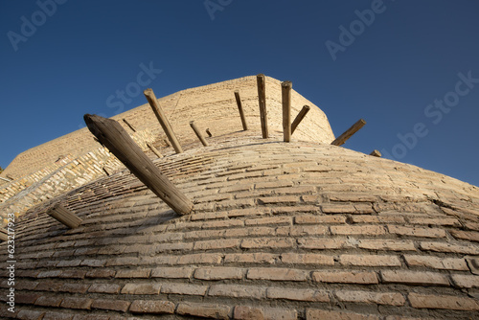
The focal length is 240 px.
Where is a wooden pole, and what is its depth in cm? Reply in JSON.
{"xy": [137, 162], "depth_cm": 106.2}
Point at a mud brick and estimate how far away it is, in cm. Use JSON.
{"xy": [371, 297], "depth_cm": 80.2}
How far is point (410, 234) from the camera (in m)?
0.960
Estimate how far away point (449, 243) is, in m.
0.921
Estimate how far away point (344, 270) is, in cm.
87.7
